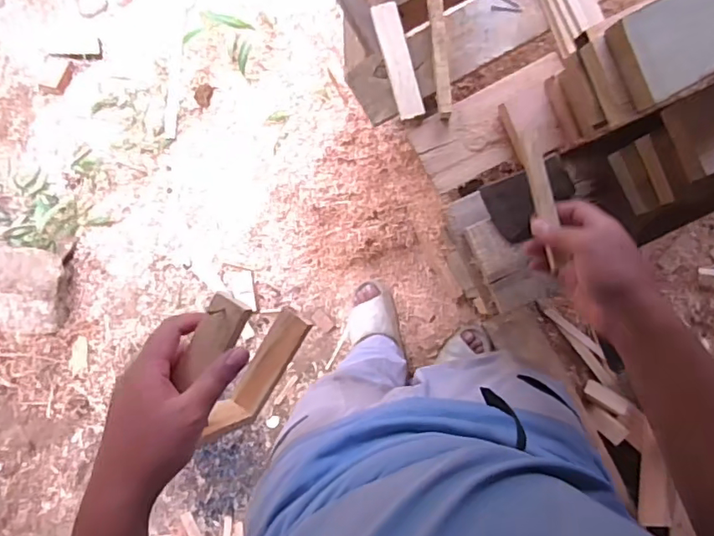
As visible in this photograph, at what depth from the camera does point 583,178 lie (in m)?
0.672

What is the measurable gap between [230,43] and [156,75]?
9.38 inches

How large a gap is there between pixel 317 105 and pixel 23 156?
865mm

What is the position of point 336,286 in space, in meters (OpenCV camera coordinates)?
(-0.050, 0.055, 1.483)

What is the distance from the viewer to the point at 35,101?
172.6cm

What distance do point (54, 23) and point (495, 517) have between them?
6.424 feet

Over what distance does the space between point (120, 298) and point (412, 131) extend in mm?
1114

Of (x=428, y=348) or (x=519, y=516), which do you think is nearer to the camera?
(x=519, y=516)

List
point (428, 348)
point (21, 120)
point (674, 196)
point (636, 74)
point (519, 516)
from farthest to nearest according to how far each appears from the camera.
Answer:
point (21, 120)
point (428, 348)
point (674, 196)
point (636, 74)
point (519, 516)

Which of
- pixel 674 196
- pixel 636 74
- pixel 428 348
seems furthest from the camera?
pixel 428 348

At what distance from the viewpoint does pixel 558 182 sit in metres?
0.635

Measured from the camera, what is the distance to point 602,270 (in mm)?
438

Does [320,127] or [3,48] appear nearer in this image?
[320,127]

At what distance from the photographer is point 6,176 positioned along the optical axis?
1654 millimetres

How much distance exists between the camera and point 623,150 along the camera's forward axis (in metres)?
0.608

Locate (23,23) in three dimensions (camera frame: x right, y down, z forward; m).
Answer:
(-0.966, -0.703, 1.780)

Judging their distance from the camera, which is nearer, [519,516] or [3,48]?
[519,516]

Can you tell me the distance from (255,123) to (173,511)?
105.6cm

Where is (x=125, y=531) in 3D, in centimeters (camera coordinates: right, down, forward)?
(-16.7, 19.4, 40.2)

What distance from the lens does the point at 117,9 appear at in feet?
5.872

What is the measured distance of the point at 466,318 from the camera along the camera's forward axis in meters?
1.333

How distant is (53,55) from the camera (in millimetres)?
1744
